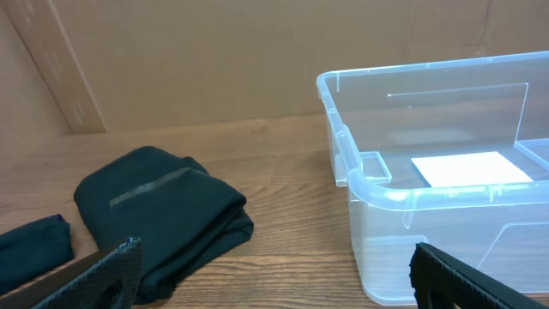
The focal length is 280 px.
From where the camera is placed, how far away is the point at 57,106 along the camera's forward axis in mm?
637

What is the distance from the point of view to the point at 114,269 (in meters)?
0.080

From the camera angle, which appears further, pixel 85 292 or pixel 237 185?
pixel 237 185

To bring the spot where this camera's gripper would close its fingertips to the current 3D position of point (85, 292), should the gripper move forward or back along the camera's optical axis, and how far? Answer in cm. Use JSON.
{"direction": "back", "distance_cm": 2.7}

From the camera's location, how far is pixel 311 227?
323 mm

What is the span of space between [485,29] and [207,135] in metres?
0.584

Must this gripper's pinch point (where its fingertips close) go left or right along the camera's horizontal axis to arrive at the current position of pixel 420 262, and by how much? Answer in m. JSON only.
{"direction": "right", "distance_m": 0.048}

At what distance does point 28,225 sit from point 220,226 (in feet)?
0.867

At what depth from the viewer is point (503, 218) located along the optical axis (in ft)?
0.594

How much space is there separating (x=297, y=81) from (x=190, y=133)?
0.253 m

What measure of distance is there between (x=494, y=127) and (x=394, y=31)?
25.2 cm

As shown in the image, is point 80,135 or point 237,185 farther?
point 80,135

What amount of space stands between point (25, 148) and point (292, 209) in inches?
24.09

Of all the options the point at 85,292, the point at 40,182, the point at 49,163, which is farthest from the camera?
the point at 49,163

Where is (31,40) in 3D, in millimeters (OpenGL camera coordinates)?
(-498, 234, -563)

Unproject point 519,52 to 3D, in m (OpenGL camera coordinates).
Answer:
(0.487, 0.204, -0.549)

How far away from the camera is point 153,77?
1.938 ft

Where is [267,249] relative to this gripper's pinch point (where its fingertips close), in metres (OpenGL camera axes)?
(-0.008, -0.069, -0.208)

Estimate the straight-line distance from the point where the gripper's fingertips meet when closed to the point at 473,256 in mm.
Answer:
183

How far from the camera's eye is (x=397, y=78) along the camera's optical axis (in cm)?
39.2

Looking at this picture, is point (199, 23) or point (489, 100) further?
point (199, 23)

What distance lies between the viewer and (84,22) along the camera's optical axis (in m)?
0.541

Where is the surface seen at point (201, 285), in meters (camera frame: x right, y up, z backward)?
(-0.073, -0.128, -0.272)

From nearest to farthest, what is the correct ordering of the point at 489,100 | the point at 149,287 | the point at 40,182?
the point at 149,287 → the point at 489,100 → the point at 40,182

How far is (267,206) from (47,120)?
602 millimetres

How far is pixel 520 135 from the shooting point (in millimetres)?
415

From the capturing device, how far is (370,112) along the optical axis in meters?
0.418
